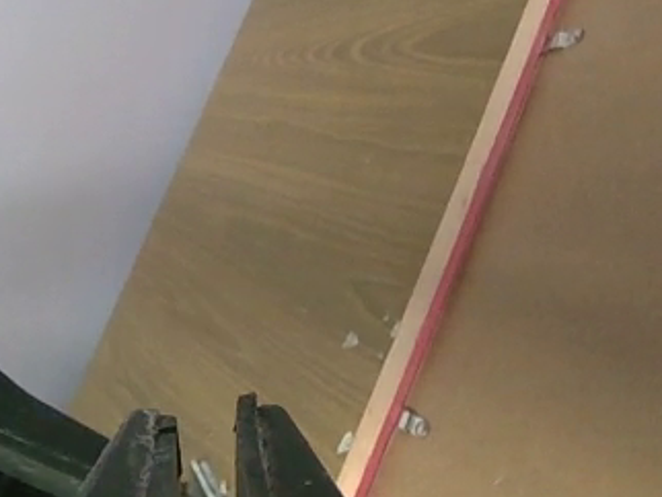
Which has the larger depth value, point <327, 173> or point <79, 290>? Reply in plain English.
Point <79, 290> is the more distant one.

Which has the larger depth value, point <33, 126> or point <403, 101>? Reply in plain English.
Point <33, 126> is the more distant one.

Which has the larger depth value, point <212, 113> or point <591, 198>? Reply in plain English.
Point <212, 113> is the more distant one.

Estimate depth: point <652, 268>. Reply in plain English.
Close to 285 millimeters.

Distance from point <652, 268> to point <591, 198>? Reply in plain English.
Approximately 41 millimeters.

What's the length of the vector from point <403, 101> to point <33, 126>? Reply in plain English.
My estimate is 380 millimeters.

